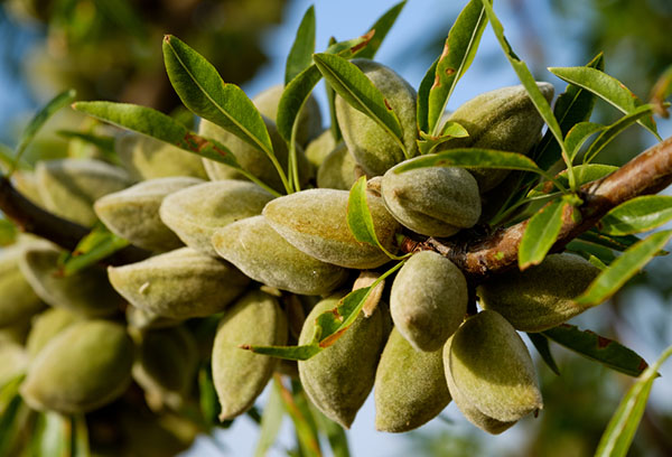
Measure the straight-line distance from the narrow leaf @ (x=567, y=117) to the blemished leaf @ (x=165, y=131). Measure in cm. Roughly 11.2 cm in a straight line.
Work out how far the unripe almond @ (x=242, y=362) is from the camera's viewpoint. Measure in cm. I'd say 29.3 cm.
The shaded leaf @ (x=605, y=90) closer than 38 cm to the lens? Write 1 for yes and 0 for no. 1
